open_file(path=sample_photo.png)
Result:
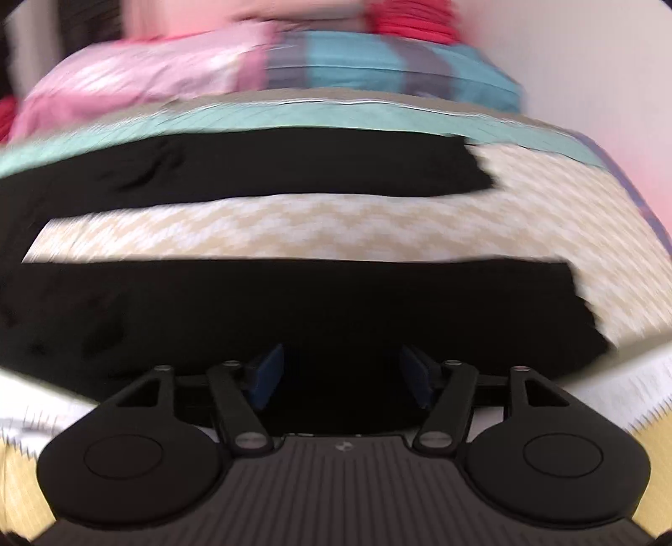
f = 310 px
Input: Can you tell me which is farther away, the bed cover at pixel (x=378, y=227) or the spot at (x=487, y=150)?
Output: The spot at (x=487, y=150) is more distant.
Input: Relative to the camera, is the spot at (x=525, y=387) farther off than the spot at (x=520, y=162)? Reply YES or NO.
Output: NO
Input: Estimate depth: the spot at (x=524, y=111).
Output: Around 28.3 inches.
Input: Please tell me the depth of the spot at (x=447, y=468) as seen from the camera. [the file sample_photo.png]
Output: Somewhere near 1.8 inches.
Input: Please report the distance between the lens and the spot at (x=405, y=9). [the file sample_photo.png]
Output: I'd say 32.8 inches.
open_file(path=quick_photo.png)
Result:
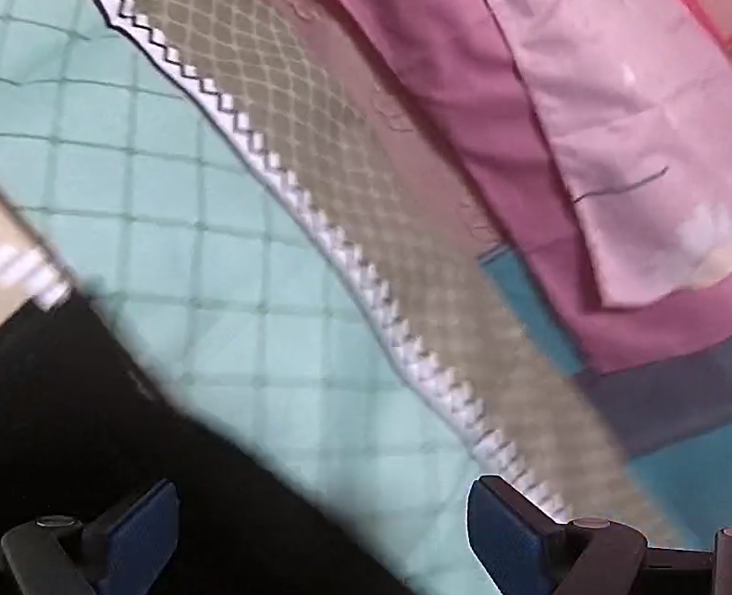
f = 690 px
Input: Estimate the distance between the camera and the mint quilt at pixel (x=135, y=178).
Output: It's roughly 9.1 inches from the lens.
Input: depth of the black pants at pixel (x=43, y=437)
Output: Around 7.5 inches.
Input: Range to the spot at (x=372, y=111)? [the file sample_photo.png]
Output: I'd say 13.2 inches.
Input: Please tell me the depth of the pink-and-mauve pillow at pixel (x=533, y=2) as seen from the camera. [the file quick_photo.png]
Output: Roughly 24.1 inches.
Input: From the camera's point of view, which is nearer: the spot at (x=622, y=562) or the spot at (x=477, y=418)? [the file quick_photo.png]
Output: Closer: the spot at (x=622, y=562)
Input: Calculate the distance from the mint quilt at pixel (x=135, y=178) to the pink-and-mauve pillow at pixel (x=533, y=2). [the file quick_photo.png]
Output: Close to 20.3 inches.
